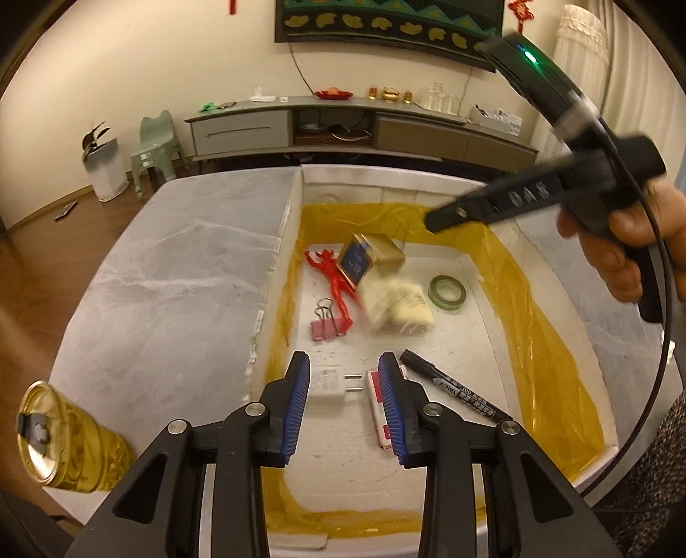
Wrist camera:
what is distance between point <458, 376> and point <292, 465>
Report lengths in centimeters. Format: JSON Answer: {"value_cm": 17.6}
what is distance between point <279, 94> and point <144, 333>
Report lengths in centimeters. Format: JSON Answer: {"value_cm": 170.7}
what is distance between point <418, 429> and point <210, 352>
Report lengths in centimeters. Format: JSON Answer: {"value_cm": 23.4}
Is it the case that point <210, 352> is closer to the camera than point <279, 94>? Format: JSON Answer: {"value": true}
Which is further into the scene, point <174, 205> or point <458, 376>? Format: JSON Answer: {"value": "point <174, 205>"}
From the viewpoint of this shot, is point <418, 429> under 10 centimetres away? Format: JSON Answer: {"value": true}
